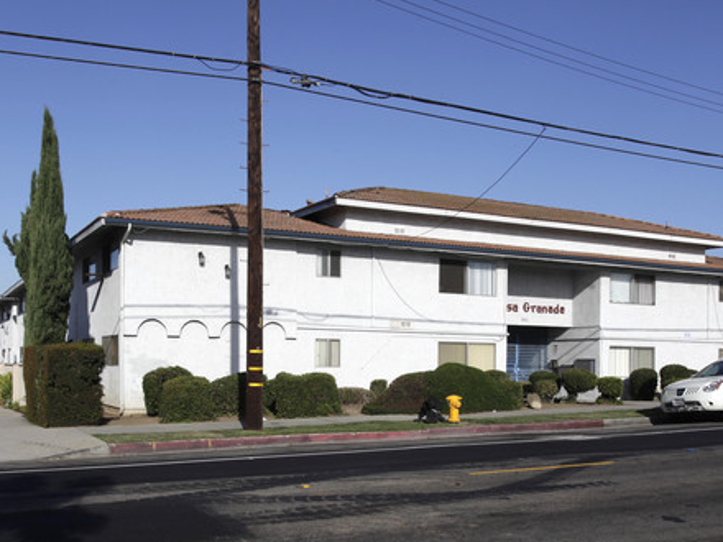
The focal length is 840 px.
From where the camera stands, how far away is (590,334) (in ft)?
105

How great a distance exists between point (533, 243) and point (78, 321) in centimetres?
1765

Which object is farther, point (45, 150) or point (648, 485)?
point (45, 150)

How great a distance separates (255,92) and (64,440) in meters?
8.38

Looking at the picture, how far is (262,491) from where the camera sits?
10168 mm

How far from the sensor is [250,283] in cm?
1879

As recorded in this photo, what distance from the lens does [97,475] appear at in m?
11.7

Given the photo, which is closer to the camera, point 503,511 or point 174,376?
point 503,511

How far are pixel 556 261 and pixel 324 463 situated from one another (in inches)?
783

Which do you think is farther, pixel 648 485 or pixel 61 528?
pixel 648 485

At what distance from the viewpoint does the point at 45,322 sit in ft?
80.2

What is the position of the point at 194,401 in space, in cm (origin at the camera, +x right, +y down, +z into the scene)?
(-426, 334, 2152)

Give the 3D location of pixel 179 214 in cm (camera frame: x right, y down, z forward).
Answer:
(-554, -173, 2582)

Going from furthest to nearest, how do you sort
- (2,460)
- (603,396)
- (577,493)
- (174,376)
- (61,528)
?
(603,396), (174,376), (2,460), (577,493), (61,528)

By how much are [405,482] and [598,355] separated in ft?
74.0

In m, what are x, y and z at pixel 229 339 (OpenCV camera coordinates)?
(-4.03, 2.08, 25.65)

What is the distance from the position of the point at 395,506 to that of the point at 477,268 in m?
21.3

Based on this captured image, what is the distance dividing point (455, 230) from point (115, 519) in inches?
959

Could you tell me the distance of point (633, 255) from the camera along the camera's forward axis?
35.6 meters

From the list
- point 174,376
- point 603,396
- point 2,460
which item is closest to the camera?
point 2,460

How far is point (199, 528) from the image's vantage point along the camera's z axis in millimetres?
8121

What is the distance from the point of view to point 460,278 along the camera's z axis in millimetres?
29752

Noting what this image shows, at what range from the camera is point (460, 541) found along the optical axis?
7.57 metres
